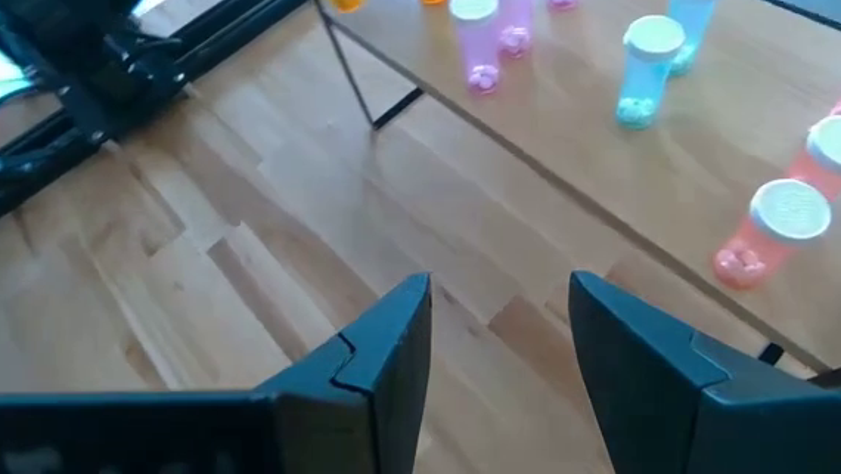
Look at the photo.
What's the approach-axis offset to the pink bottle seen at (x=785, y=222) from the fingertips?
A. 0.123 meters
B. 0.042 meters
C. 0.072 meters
C.
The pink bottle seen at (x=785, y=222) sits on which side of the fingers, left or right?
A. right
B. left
A.
